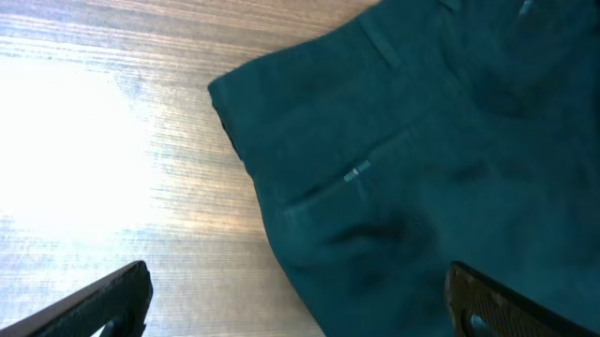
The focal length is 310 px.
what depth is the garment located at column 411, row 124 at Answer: ~25.3 centimetres
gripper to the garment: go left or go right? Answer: right
